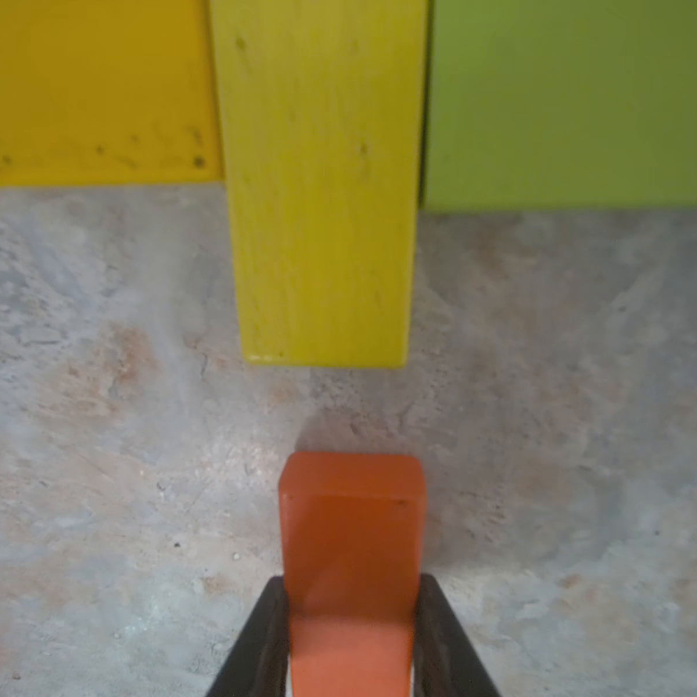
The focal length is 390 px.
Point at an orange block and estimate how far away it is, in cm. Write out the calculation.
Position in the image: (352, 499)
Edge pixels: (284, 574), (419, 574)
Span in the image = 419 - 284 = 135 px
True span ≈ 2.8 cm
Depth = focal length × true span / span in the image = 390 × 2.8 / 135 = 8.1 cm
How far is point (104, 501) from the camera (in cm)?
10.4
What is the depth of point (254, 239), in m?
0.063
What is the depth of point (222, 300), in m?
0.082
